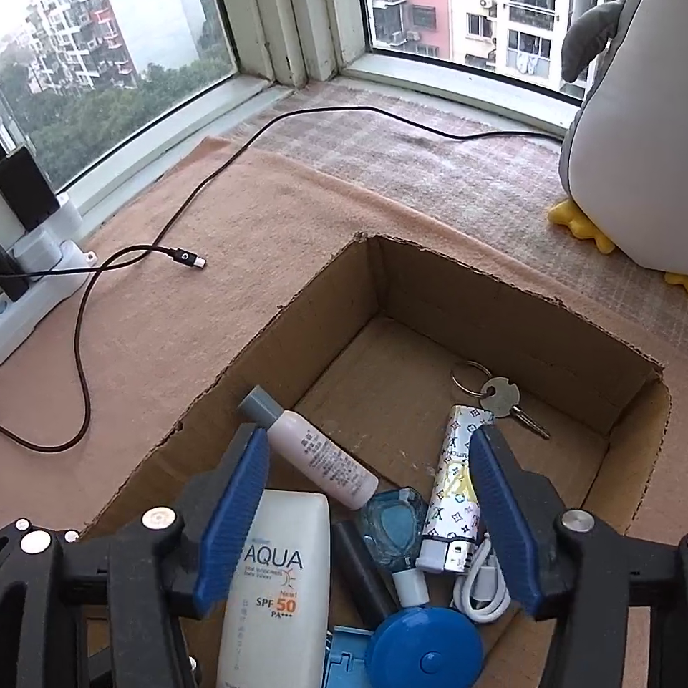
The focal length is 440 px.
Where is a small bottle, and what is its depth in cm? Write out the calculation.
Pixel: (319, 455)
Opposite edges: (244, 398), (369, 499)
Size in pixels = √((369 - 244)² + (499 - 398)²) = 161 px
Physical size ≈ 7.1 cm
Distance = focal length × physical size / size in pixels = 440 × 7.1 / 161 = 19.4 cm
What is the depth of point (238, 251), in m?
0.316
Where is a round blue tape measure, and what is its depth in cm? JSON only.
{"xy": [423, 656], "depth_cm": 13.8}
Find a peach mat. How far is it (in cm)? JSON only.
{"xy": [223, 323], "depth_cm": 28.0}
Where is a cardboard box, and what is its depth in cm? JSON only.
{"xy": [631, 466], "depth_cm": 15.4}
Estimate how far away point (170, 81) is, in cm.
40.7
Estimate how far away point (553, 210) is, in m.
0.297
